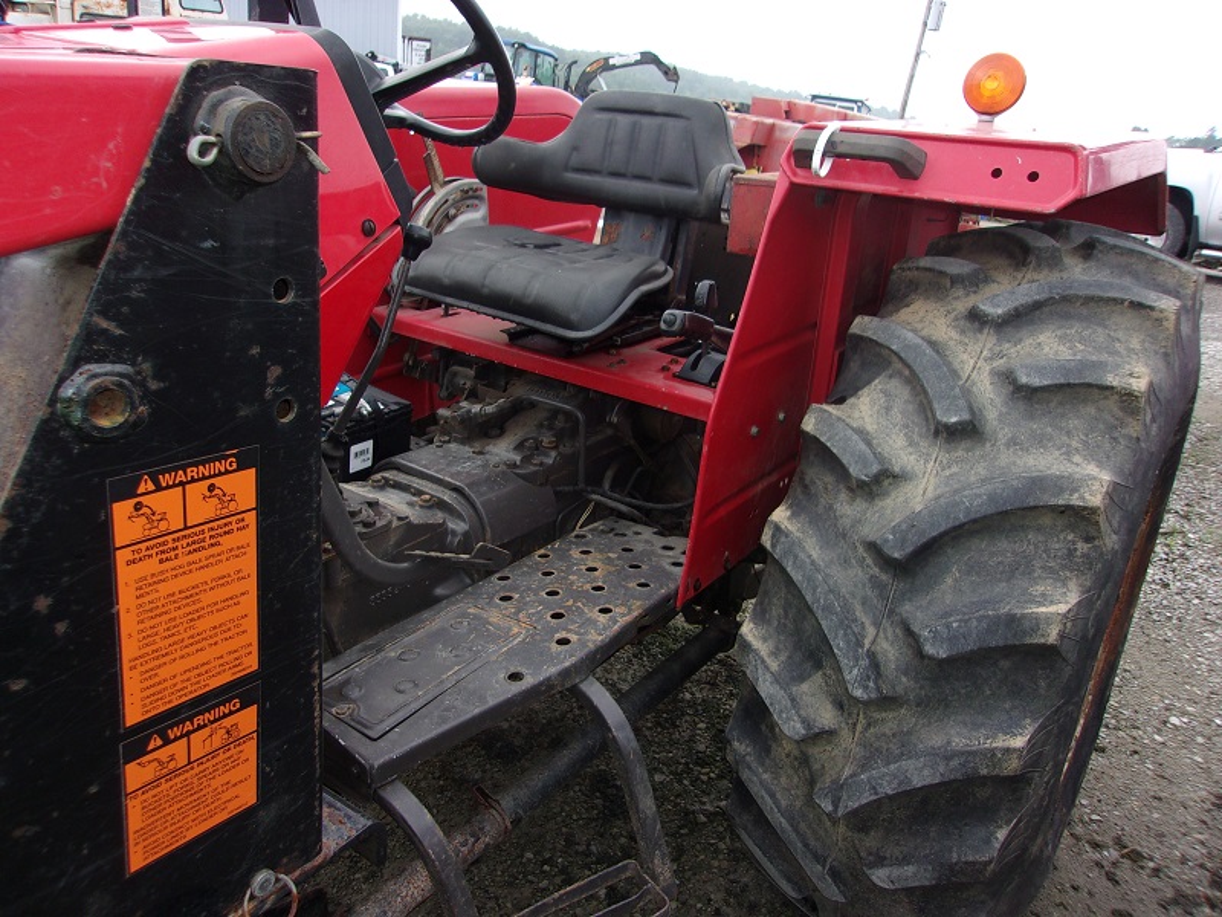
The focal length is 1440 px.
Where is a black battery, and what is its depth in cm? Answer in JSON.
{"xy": [365, 431], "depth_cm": 253.4}
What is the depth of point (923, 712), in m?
1.812
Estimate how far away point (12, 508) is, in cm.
143.3
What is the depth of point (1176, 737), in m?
2.798
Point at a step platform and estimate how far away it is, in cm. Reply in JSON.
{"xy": [494, 648], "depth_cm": 199.8}
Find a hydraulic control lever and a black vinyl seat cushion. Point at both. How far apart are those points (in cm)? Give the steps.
Hydraulic control lever: at (698, 320), depth ≈ 239.5 cm
Black vinyl seat cushion: at (535, 278), depth ≈ 239.4 cm
Gap in the image plane ≈ 27.9 cm
Depth gap = 239.5 − 239.4 = 0.1 cm
Distance = √(gap in the image plane² + depth gap²) = √(27.9² + 0.1²) = 27.9 cm
